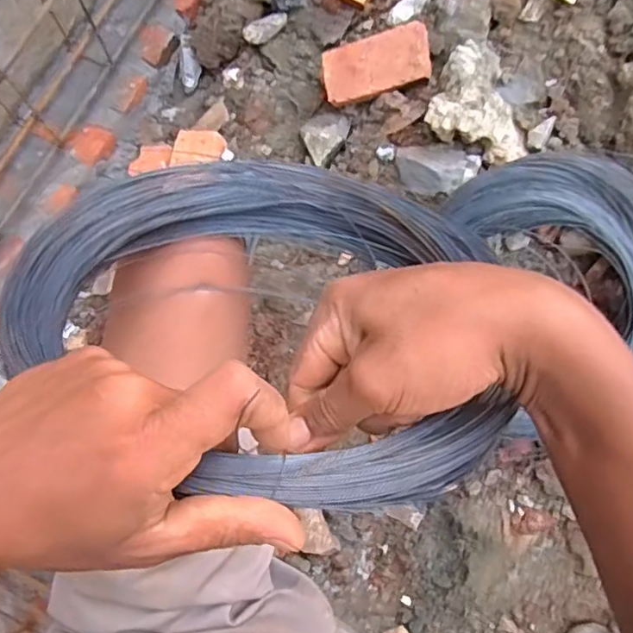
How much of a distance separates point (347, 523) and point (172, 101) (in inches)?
30.78

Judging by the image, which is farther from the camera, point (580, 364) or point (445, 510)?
point (445, 510)

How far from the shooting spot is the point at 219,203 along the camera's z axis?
0.459m

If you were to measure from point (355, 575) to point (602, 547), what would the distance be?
62.2 centimetres

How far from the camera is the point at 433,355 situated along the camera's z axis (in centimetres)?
24.9

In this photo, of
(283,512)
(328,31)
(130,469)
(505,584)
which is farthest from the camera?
(328,31)

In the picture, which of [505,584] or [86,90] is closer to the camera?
[505,584]

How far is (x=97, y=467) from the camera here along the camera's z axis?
0.202 metres

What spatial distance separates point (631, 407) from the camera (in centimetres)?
23.3

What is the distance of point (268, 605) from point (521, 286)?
14.92 inches

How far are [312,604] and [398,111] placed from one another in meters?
0.692

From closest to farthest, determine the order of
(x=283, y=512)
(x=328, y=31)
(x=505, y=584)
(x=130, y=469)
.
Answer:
(x=130, y=469) → (x=283, y=512) → (x=505, y=584) → (x=328, y=31)

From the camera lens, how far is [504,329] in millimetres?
243

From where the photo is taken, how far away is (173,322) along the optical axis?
0.448 m

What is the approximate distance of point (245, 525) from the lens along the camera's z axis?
0.231m

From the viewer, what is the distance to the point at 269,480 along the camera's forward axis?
24.1cm

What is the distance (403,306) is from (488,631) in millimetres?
722

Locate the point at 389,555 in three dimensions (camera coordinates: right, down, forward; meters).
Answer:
(0.104, 0.345, 0.822)

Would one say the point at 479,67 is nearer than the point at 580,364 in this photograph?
No

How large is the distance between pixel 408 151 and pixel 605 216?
27.5 centimetres

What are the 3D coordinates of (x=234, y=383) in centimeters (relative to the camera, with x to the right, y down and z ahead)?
(-3.0, 2.5, 21.4)

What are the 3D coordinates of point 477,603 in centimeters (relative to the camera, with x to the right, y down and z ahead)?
(22.2, 40.0, 79.3)

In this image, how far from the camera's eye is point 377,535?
82.3 cm
